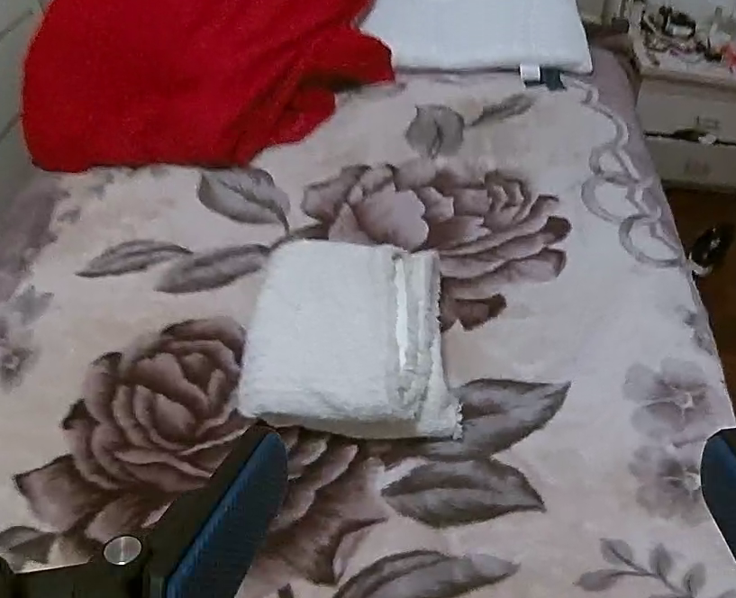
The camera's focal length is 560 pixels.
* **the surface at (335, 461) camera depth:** 0.764 meters.
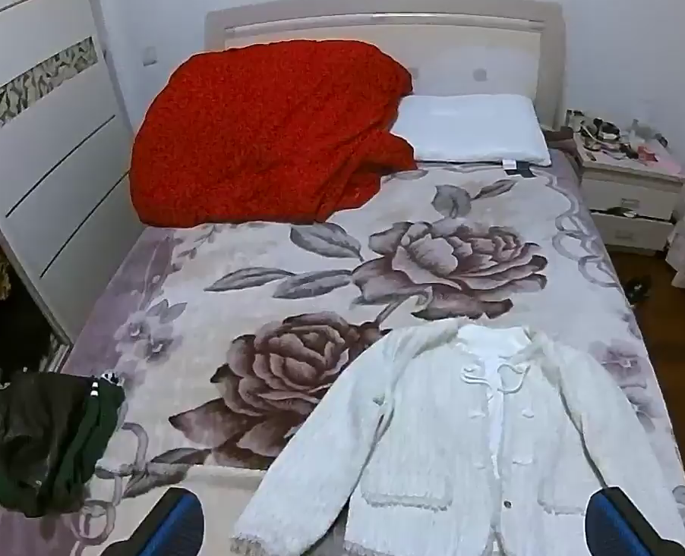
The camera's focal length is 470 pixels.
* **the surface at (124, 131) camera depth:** 1.978 meters.
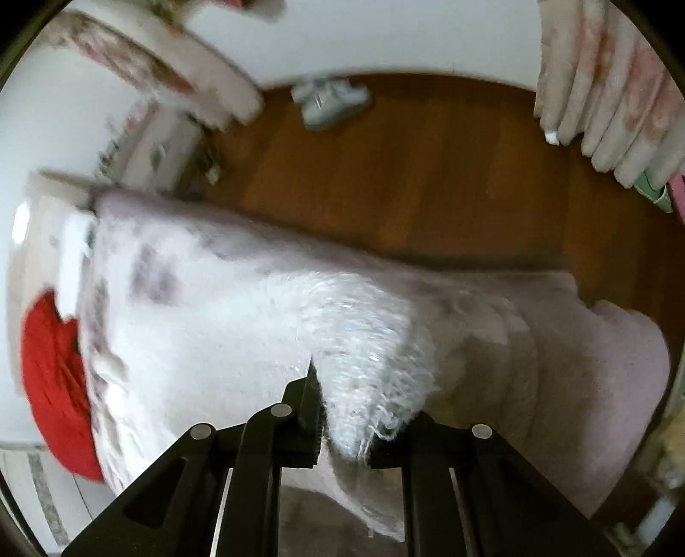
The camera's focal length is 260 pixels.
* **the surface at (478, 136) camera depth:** 0.525 meters.
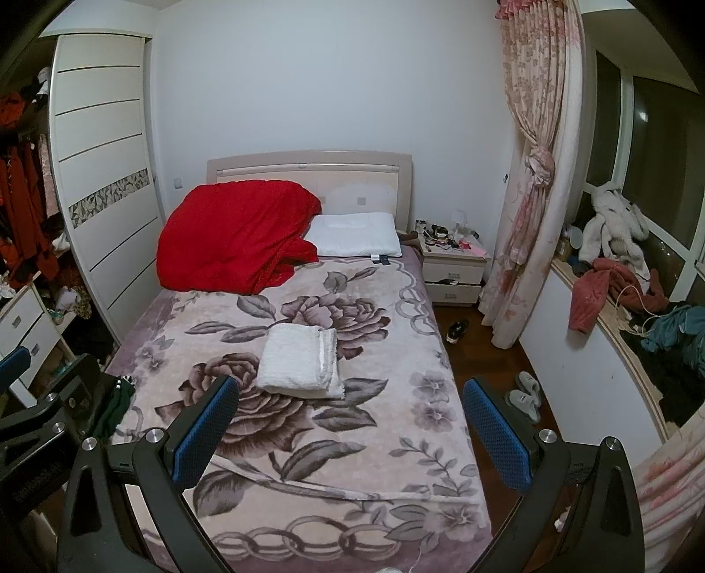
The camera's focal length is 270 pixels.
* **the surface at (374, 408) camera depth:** 0.912 meters.
